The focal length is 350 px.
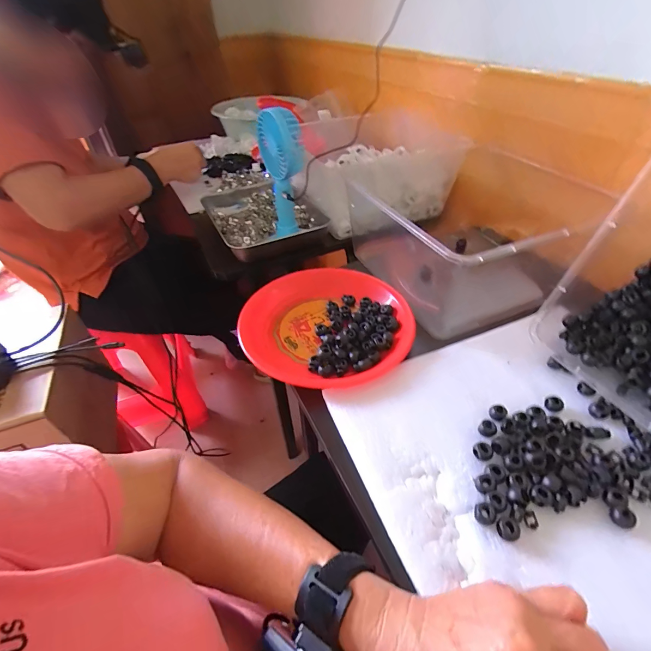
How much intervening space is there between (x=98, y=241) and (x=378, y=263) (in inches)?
22.76

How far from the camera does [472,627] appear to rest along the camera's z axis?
20.8 cm

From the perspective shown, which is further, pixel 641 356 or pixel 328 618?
pixel 641 356

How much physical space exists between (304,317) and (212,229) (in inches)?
16.39

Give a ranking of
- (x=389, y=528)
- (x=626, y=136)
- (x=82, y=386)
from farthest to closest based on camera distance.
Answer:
(x=82, y=386) > (x=626, y=136) > (x=389, y=528)

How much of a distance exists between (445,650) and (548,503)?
0.16 meters

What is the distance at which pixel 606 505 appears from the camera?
0.30m

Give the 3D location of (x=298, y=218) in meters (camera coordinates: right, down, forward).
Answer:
(-0.055, -0.219, 0.712)

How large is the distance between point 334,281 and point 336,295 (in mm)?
22

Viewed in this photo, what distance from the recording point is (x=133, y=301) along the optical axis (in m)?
0.84

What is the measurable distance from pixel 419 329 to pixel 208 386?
3.442ft

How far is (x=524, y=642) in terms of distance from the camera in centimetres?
19.2

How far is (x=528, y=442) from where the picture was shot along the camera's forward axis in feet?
1.12

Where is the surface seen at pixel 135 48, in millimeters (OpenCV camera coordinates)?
(-350, -510, 641)

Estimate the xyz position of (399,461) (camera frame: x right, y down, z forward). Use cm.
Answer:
(7.2, 13.3, 34.0)

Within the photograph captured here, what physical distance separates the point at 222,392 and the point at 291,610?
113.9 centimetres

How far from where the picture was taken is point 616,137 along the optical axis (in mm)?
472

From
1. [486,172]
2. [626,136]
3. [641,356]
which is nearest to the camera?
[641,356]

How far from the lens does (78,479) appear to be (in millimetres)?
233

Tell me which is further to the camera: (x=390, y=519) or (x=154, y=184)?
(x=154, y=184)

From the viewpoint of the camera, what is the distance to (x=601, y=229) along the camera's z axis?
0.36 m

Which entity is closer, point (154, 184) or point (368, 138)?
point (154, 184)

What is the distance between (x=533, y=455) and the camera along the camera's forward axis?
12.49 inches
